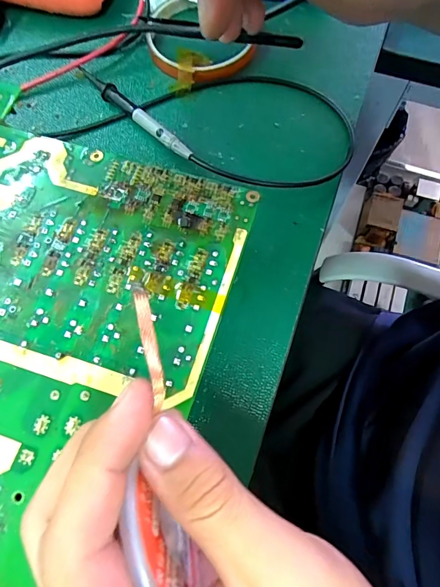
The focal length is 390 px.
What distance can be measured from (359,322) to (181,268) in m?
0.291

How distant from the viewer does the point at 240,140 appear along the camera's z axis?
26.9 cm

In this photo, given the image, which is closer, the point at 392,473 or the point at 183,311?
the point at 183,311

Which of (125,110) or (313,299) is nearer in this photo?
(125,110)

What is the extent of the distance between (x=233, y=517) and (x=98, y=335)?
4.54 inches

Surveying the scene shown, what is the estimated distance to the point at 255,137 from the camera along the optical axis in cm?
26.9

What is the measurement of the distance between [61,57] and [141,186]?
0.549 feet

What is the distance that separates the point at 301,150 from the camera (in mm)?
266

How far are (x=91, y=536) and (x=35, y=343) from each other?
122mm

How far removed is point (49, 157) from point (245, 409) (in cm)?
18.4

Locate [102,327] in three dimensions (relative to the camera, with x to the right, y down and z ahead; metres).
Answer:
(-0.059, 0.017, 0.193)

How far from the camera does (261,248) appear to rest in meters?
0.243

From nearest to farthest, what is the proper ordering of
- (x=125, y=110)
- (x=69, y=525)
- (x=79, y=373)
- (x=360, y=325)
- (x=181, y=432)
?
(x=69, y=525) < (x=181, y=432) < (x=79, y=373) < (x=125, y=110) < (x=360, y=325)

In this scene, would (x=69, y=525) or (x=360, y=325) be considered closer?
(x=69, y=525)

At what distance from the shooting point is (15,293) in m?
0.200

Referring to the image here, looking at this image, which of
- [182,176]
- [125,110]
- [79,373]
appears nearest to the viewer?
[79,373]

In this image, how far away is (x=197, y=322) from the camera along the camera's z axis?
192 millimetres

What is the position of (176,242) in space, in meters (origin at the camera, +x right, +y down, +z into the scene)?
(-0.023, -0.027, 0.207)

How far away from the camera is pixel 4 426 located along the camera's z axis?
0.178 m

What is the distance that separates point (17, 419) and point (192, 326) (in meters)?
0.091

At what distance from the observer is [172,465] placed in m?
0.111

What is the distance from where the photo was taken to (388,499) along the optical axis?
10.97 inches

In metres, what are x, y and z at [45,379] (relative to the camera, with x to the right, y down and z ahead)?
(-0.083, 0.041, 0.185)
